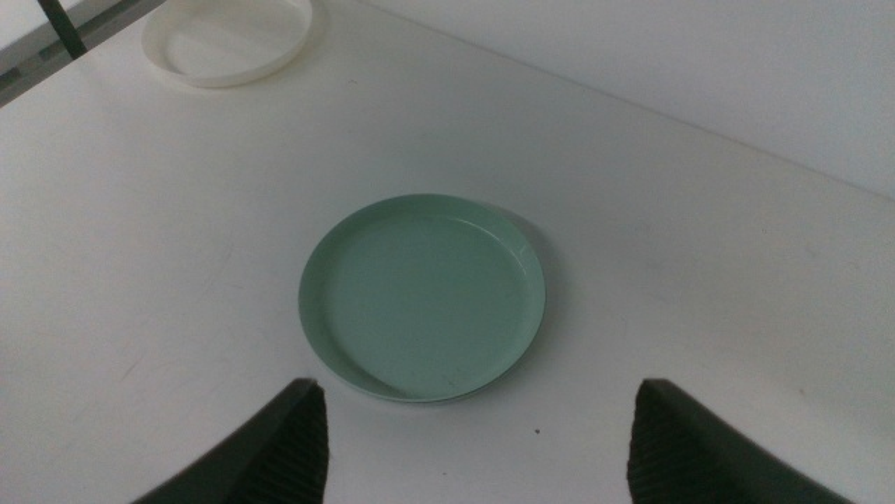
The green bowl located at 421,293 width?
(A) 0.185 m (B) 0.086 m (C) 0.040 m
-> A
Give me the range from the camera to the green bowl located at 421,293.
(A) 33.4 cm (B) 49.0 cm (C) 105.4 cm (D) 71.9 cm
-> B
